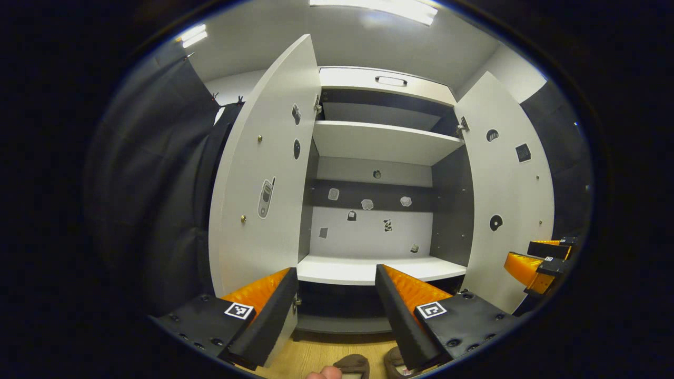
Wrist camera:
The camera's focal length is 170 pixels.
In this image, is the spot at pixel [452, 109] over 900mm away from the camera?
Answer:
No.
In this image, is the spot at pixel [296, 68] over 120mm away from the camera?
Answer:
Yes.
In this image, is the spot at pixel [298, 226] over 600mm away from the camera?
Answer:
No.
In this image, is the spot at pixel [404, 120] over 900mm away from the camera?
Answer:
No.
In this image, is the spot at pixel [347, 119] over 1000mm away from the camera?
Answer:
No.
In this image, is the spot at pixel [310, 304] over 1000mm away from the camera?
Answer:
No.
